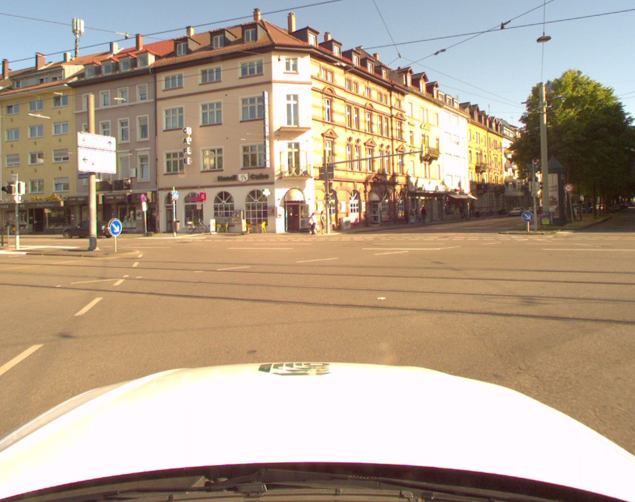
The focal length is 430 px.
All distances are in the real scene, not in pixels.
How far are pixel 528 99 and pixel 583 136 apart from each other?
549cm

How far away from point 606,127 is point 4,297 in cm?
4108

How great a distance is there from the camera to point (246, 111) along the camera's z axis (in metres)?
34.1

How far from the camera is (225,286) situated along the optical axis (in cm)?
858

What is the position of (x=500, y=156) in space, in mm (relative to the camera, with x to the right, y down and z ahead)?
(33288, -17193, 80397)

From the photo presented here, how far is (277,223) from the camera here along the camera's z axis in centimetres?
3338

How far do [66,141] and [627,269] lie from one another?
44.7 m

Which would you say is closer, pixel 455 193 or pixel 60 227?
pixel 60 227

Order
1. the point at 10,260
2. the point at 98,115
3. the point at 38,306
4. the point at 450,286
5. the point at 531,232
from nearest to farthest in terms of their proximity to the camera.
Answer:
the point at 38,306, the point at 450,286, the point at 10,260, the point at 531,232, the point at 98,115

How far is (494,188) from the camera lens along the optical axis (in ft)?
254

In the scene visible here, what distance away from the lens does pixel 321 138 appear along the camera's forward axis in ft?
114

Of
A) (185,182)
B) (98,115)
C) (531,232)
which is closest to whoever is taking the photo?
(531,232)

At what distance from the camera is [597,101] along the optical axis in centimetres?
3531

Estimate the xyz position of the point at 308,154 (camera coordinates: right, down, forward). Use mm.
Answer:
(-798, -7546, 33590)

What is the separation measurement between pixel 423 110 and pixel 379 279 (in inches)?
1886

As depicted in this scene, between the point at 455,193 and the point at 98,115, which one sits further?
the point at 455,193

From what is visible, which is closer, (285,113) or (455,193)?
(285,113)

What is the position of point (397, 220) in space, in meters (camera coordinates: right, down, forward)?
(8.41, -3.35, 46.66)

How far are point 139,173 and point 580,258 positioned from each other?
115 ft

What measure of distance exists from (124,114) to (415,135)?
31735 mm

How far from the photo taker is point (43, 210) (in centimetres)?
4137

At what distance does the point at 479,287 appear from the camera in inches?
318

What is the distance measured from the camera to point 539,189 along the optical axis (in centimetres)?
2813
